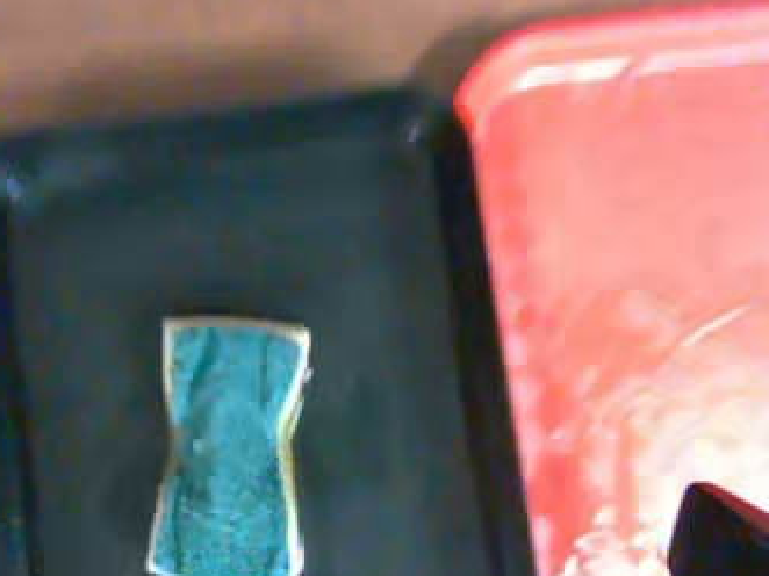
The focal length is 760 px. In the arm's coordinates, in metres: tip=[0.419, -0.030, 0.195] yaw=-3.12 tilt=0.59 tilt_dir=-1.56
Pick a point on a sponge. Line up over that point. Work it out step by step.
Sponge: pixel (235, 451)
Where the gripper would land: (300, 421)
Offset right in the image: about -0.023 m
Offset up in the image: about -0.010 m
Image right, in the arm's axes = (cos(yaw), sin(yaw)) = (cos(-3.12), sin(-3.12)) = (-1.000, -0.022)
Image up, in the arm's axes = (-sin(yaw), cos(yaw)) = (0.022, -1.000)
Move = offset right * image right + offset up * image up = -0.023 * (-1.000, -0.022) + (-0.010) * (0.022, -1.000) = (0.023, 0.011) m
Goal = tip + move = (0.419, -0.030) + (0.023, 0.011) = (0.442, -0.019) m
Distance to move = sqrt(0.023^2 + 0.011^2) = 0.025 m
Lined up to begin with (within 0.02 m)? 0.025 >= 0.02, so no
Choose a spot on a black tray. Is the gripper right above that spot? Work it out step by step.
Black tray: pixel (84, 310)
Where the gripper would land: (300, 421)
Offset right in the image: about -0.086 m
Offset up in the image: about 0.043 m
Image right, in the arm's axes = (cos(yaw), sin(yaw)) = (cos(-3.12), sin(-3.12)) = (-1.000, -0.022)
Image up, in the arm's axes = (-sin(yaw), cos(yaw)) = (0.022, -1.000)
Move = offset right * image right + offset up * image up = -0.086 * (-1.000, -0.022) + 0.043 * (0.022, -1.000) = (0.087, -0.041) m
Goal = tip + move = (0.419, -0.030) + (0.087, -0.041) = (0.506, -0.071) m
Distance to move = sqrt(0.087^2 + (-0.041)^2) = 0.096 m
Lined up (within 0.02 m)? 0.096 >= 0.02, so no
